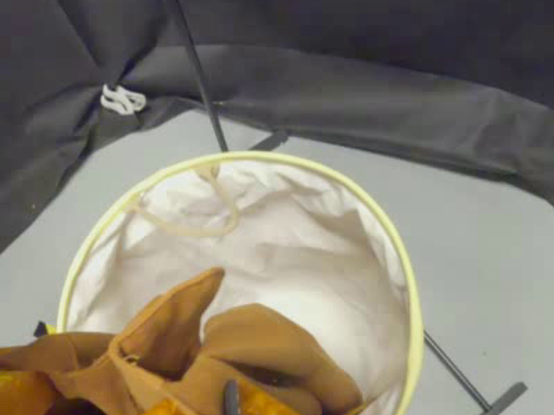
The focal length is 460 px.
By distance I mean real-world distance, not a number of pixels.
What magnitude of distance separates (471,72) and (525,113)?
0.496ft

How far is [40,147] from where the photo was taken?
94.1 centimetres

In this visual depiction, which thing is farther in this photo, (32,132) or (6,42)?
(32,132)

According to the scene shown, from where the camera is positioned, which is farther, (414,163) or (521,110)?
(414,163)

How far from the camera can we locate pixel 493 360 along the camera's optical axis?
702 millimetres

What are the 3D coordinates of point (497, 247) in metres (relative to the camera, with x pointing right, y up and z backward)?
(0.447, -0.089, -0.818)

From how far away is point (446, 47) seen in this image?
67.7cm

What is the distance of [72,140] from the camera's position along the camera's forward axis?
98.2 cm

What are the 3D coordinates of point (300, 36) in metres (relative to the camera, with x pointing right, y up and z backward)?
(0.052, 0.360, -0.778)

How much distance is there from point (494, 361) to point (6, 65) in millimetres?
1192

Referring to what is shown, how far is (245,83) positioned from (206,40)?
0.443ft

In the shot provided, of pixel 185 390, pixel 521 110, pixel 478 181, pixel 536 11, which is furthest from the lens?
pixel 478 181

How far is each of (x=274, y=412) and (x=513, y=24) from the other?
2.292ft

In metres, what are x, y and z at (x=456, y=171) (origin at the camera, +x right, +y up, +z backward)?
(0.397, 0.089, -0.927)

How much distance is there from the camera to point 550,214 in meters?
0.824

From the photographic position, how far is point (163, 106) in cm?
101.7

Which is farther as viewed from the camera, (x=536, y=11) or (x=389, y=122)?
(x=389, y=122)

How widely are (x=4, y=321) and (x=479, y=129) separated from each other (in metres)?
1.115

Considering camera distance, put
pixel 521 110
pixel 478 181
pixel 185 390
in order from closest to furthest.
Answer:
pixel 185 390 < pixel 521 110 < pixel 478 181

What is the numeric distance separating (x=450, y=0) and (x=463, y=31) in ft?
0.226

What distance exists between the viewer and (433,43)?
679 millimetres

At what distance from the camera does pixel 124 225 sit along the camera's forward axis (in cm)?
48.1

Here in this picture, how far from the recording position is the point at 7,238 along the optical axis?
954 millimetres
